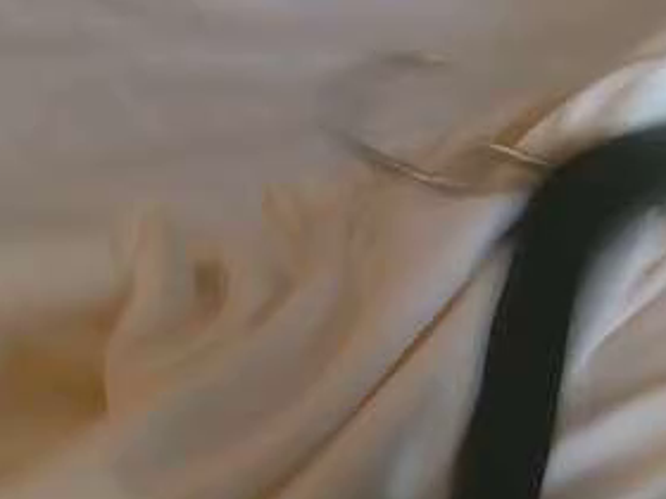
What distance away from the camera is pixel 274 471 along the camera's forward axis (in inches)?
8.76

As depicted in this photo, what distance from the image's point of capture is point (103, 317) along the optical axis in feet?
0.81

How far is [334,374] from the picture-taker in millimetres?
234

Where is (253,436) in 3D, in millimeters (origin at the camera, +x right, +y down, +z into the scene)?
(-19, 45, 223)

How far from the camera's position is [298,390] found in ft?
0.76

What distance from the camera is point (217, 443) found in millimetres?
219

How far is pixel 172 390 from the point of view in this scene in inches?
8.66

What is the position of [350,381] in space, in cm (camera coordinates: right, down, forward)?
(0.5, 3.3, 23.3)

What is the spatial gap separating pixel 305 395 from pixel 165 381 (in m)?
0.03

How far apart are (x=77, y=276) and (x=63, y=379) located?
0.087ft

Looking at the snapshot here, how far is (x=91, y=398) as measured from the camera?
242 mm

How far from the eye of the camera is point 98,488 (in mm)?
205

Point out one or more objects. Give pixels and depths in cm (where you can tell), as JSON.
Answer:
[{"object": "hanger", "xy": [522, 400]}, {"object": "cream fabric", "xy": [129, 376], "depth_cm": 22.5}]
